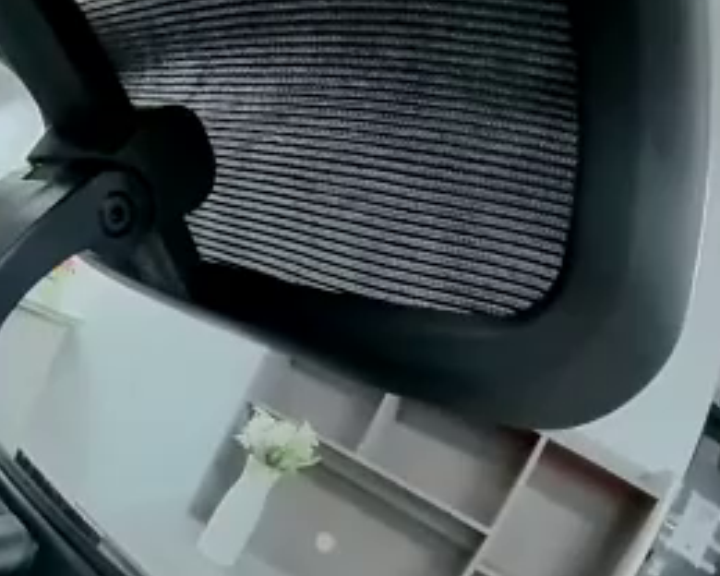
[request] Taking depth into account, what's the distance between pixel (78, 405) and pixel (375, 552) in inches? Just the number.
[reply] 46.3
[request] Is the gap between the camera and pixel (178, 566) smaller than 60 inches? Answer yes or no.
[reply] Yes.
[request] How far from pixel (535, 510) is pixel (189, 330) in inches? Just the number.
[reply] 41.9
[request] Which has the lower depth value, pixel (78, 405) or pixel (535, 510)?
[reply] pixel (535, 510)
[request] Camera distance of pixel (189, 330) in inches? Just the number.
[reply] 49.9
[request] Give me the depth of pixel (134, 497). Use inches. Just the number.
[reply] 41.2
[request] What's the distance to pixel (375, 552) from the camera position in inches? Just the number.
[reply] 33.3
